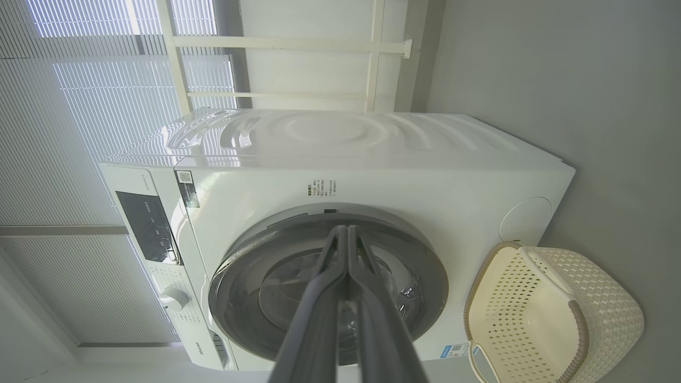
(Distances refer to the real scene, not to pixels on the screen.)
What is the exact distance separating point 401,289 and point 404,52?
895mm

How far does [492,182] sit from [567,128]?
21.6 cm

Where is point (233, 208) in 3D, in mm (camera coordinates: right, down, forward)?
(-172, 26, 426)

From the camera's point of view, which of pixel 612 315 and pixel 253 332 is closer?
pixel 612 315

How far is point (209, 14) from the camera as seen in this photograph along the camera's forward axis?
0.877m

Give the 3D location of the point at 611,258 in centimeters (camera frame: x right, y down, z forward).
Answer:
(43.5, 10.5, 39.8)

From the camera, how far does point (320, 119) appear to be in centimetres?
58.3

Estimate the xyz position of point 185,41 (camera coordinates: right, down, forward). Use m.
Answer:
(-0.512, -0.506, 0.853)

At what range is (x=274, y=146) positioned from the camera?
17.81 inches

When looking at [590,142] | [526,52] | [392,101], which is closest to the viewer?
[590,142]

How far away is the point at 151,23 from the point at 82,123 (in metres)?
0.507

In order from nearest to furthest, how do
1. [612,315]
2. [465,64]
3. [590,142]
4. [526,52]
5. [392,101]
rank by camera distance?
[612,315] < [590,142] < [526,52] < [465,64] < [392,101]

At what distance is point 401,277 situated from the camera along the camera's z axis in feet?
1.595

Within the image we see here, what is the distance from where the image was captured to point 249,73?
1008mm

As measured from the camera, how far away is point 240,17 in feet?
3.005

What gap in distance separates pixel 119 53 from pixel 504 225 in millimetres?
1319

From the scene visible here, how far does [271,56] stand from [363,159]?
2.602 ft

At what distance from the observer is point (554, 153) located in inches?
19.85

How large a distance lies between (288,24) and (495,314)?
3.606 ft

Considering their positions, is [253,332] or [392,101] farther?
[392,101]

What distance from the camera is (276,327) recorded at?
0.575m

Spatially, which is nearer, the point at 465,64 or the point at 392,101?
the point at 465,64

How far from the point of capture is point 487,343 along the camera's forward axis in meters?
0.544
